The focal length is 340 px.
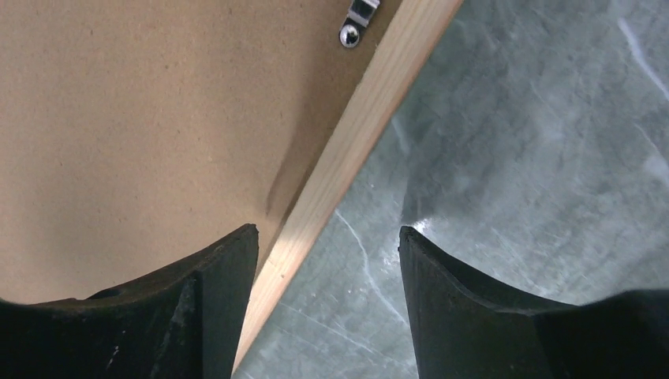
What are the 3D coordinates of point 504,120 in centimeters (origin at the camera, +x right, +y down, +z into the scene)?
(6.0, -2.5, 12.5)

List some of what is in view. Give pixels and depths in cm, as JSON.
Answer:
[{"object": "grey-green marbled table", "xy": [536, 142], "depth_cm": 12.6}, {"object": "brown fibreboard backing panel", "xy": [143, 118], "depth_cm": 15.8}]

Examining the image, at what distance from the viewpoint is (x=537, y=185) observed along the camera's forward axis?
13.3 centimetres

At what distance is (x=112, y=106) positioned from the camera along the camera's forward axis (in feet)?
0.52

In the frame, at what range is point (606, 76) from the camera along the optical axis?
111 mm

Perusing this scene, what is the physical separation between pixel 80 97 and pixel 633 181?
23.8cm

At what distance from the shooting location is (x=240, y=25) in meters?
0.13

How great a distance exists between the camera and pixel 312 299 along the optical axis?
19.6 centimetres

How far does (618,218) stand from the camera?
132 mm

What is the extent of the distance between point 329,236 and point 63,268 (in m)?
0.19

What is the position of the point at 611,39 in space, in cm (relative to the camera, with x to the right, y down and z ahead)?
(8.5, -4.7, 10.6)

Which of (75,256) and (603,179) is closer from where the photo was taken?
(603,179)

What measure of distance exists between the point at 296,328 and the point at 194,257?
5.17 inches

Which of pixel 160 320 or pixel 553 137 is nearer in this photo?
pixel 160 320

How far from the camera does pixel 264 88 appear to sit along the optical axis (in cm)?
13.9

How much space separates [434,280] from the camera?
9.1 centimetres

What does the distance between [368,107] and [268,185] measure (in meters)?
0.06

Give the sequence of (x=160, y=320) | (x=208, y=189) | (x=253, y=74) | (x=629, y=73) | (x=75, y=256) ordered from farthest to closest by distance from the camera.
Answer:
1. (x=75, y=256)
2. (x=208, y=189)
3. (x=253, y=74)
4. (x=629, y=73)
5. (x=160, y=320)
